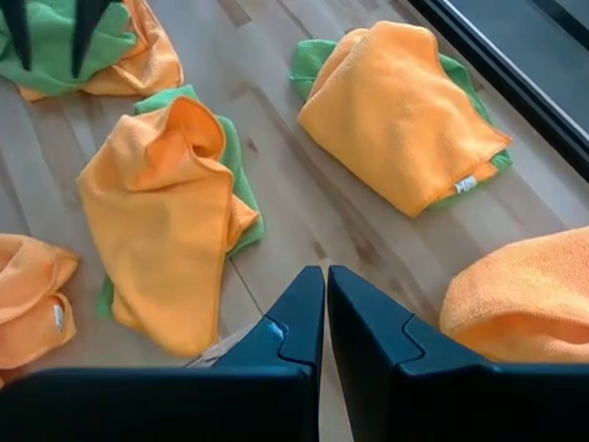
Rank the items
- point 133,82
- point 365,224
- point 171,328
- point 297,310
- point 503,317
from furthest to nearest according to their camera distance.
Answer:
1. point 133,82
2. point 365,224
3. point 171,328
4. point 503,317
5. point 297,310

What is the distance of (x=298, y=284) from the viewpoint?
0.092 metres

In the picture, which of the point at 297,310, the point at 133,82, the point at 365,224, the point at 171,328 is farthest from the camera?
the point at 133,82

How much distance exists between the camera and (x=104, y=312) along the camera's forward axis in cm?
40.2

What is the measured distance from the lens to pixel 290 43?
1.660ft

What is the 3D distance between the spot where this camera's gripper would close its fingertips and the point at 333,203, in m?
0.322

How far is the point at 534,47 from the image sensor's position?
153.3 cm

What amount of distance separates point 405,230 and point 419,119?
11.1 cm

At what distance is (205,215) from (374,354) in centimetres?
33.0

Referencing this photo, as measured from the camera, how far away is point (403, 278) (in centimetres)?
39.6

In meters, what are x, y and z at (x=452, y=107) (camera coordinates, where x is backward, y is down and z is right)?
(-0.406, -0.116, 0.161)

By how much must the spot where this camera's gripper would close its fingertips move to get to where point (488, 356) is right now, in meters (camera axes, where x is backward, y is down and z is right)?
(-0.215, 0.092, 0.148)

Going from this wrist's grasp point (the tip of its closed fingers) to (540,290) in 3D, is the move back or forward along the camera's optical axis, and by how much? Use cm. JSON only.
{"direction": "forward", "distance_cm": 20.5}

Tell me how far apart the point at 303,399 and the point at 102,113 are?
531mm

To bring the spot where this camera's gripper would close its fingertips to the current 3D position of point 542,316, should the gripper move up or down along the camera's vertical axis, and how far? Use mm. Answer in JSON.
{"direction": "down", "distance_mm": 53}

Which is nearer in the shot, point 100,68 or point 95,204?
point 95,204

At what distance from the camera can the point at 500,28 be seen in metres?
1.576

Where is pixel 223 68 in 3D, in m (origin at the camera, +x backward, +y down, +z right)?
(-0.500, -0.191, -0.088)

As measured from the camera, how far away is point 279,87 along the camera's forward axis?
483mm

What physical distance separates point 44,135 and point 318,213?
1.140 ft

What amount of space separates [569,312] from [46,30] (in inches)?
24.43

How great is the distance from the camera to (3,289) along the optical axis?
1.217ft

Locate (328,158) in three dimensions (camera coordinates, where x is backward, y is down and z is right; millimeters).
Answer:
(-445, -69, 38)

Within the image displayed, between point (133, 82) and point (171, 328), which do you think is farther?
point (133, 82)

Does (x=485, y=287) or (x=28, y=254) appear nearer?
(x=485, y=287)

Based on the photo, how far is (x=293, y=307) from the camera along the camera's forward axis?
0.256ft

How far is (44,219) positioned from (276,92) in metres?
0.301
